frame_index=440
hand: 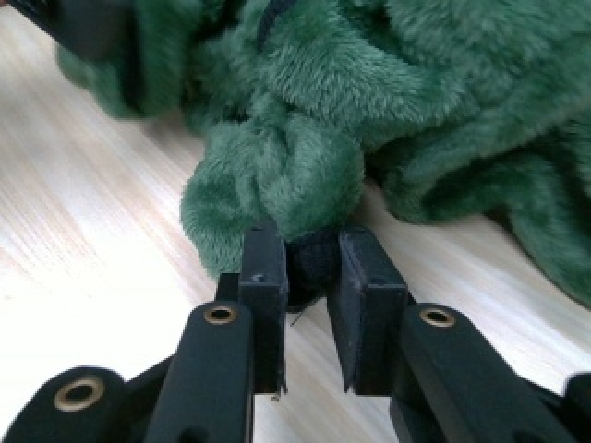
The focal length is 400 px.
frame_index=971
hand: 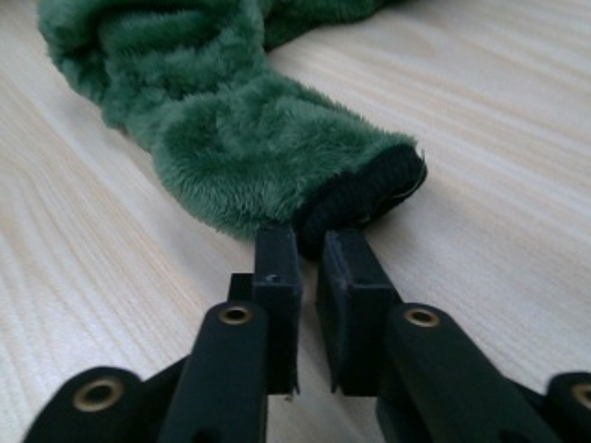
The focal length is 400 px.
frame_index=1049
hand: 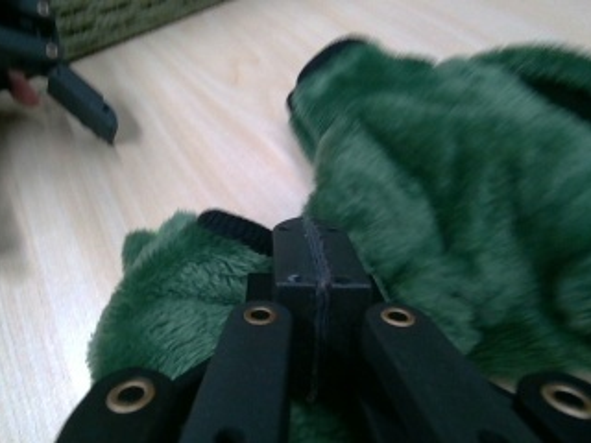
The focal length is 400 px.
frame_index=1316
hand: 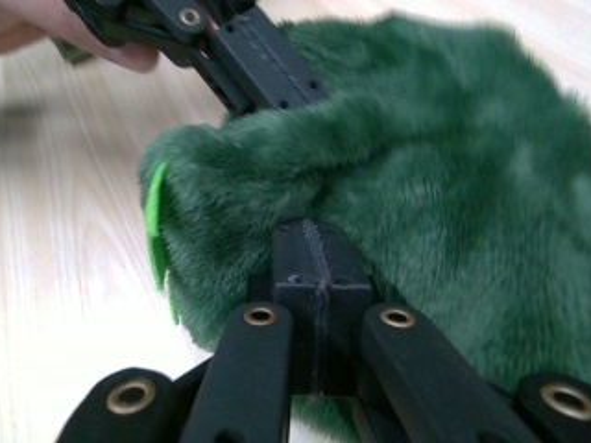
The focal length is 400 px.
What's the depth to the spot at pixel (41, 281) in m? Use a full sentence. Looking through the camera, the spot at pixel (41, 281) is about 0.185 m away.
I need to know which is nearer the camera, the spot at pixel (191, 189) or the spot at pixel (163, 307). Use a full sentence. For the spot at pixel (191, 189) versus the spot at pixel (163, 307), closer to the camera is the spot at pixel (191, 189).
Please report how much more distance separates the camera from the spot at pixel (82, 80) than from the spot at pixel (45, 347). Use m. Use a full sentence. How much farther the spot at pixel (82, 80) is than the spot at pixel (45, 347) from the camera: 0.109 m.
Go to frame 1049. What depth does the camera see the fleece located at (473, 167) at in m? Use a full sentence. Seen from the camera, the fleece located at (473, 167) lies at a depth of 0.125 m.
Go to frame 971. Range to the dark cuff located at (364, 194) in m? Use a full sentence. The camera sees the dark cuff located at (364, 194) at a depth of 0.096 m.
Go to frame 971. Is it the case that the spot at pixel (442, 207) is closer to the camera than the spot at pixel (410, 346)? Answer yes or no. no
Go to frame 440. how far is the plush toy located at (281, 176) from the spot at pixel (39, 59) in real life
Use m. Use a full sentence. The distance separating the spot at pixel (39, 59) and the plush toy located at (281, 176) is roughly 0.215 m.
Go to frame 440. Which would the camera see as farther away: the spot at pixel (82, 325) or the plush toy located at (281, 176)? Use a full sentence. Comparing the plush toy located at (281, 176) and the spot at pixel (82, 325), the more distant object is the spot at pixel (82, 325).
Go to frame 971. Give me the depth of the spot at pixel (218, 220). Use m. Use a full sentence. Along the camera's viewing axis, the spot at pixel (218, 220) is 0.100 m out.
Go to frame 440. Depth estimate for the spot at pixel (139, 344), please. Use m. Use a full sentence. Measured from the camera, the spot at pixel (139, 344) is 0.134 m away.
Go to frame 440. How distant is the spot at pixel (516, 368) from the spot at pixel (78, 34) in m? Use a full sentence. Taking depth into account, the spot at pixel (78, 34) and the spot at pixel (516, 368) are 0.164 m apart.
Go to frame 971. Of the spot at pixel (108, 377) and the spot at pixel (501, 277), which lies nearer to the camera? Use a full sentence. Of the spot at pixel (108, 377) and the spot at pixel (501, 277), the lower depth value goes to the spot at pixel (108, 377).
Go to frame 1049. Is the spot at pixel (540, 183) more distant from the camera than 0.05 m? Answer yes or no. yes
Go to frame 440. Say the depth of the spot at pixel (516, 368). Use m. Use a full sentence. In camera coordinates, the spot at pixel (516, 368) has a depth of 0.123 m.
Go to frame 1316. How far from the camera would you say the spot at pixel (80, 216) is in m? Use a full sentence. From where the picture was taken, the spot at pixel (80, 216) is about 0.204 m away.
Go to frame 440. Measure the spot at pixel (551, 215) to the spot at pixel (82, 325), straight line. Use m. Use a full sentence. Taking depth into account, the spot at pixel (551, 215) and the spot at pixel (82, 325) are 0.160 m apart.
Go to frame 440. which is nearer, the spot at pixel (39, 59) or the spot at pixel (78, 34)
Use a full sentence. The nearer to the camera, of the spot at pixel (39, 59) and the spot at pixel (78, 34), is the spot at pixel (78, 34).
